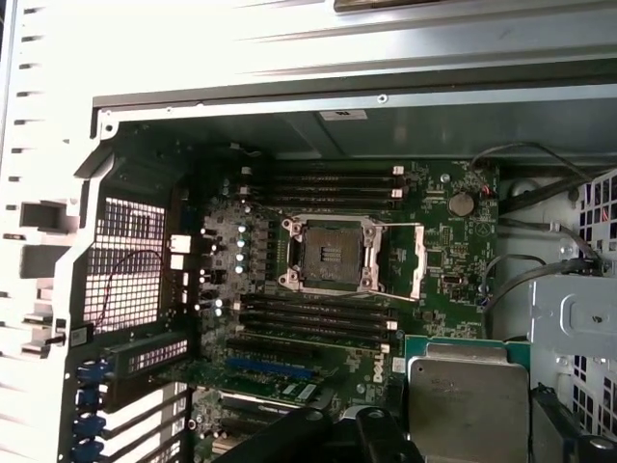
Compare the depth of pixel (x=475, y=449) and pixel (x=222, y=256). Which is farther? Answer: pixel (x=222, y=256)
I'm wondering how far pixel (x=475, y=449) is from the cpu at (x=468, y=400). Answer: 0.6 inches
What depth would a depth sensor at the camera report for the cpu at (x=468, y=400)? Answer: 5.3 inches
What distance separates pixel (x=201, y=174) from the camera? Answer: 13.5 inches
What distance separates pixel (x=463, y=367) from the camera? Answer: 5.4 inches
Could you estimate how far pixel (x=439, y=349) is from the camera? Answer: 5.8 inches
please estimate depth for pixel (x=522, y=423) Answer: 4.9 inches
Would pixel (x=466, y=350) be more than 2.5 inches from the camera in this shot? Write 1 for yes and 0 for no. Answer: 1
